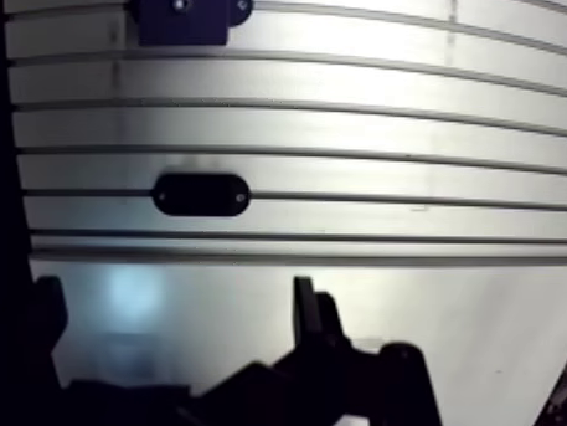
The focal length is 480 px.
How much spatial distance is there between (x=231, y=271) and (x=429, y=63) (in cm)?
31.9

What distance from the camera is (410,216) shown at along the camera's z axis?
1.771ft

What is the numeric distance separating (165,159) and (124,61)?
0.370 feet

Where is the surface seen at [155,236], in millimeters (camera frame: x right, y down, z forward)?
(-144, 26, 524)

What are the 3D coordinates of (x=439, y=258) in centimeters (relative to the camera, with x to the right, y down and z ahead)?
(19.4, 5.6, 56.7)

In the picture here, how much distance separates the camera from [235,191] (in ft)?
1.636

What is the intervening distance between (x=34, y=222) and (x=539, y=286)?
66.0 centimetres

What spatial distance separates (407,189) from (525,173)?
159mm

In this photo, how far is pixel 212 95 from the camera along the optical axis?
464mm

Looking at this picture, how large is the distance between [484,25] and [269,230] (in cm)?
33.2

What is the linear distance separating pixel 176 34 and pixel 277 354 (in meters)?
0.413

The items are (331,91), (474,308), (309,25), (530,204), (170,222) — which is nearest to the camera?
(309,25)

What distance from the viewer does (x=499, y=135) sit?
507mm

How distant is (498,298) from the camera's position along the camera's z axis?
1.933 ft

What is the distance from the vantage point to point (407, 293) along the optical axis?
0.574m

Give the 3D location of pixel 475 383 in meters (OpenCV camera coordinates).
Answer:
(0.298, 0.257, 0.655)

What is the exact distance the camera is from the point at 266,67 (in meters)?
0.458

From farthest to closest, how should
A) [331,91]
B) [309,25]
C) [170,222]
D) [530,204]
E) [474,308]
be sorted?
[474,308] > [530,204] > [170,222] > [331,91] > [309,25]

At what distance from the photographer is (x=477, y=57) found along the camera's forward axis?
1.532 feet

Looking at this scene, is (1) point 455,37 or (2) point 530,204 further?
(2) point 530,204

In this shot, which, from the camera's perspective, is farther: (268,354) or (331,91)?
(268,354)

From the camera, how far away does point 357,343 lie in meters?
0.601

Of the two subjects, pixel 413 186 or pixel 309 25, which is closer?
pixel 309 25
